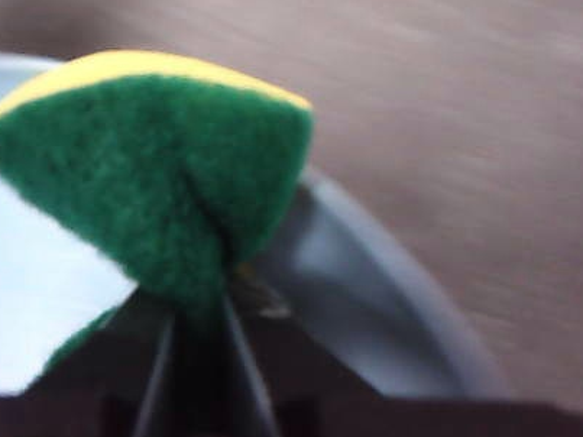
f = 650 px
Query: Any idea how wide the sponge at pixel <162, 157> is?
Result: 5.0 cm
